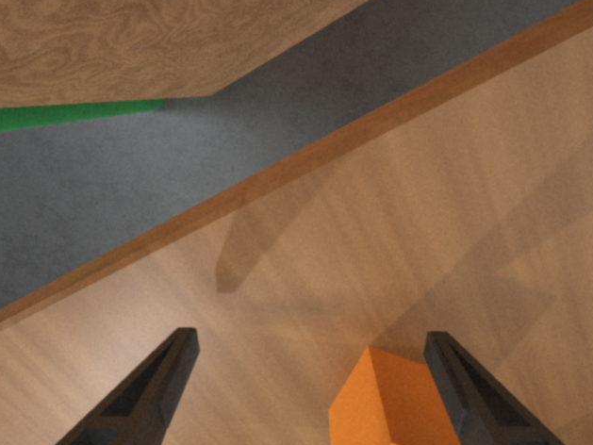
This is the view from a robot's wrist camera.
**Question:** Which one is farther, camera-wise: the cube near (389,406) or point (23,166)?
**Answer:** Point (23,166)

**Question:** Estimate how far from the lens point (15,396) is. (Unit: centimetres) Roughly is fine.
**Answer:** 11cm

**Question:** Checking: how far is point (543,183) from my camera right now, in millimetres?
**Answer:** 80mm

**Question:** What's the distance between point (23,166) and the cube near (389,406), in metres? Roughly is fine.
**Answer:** 1.11m

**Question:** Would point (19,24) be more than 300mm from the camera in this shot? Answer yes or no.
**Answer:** No

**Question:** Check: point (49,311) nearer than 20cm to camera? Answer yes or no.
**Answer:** Yes

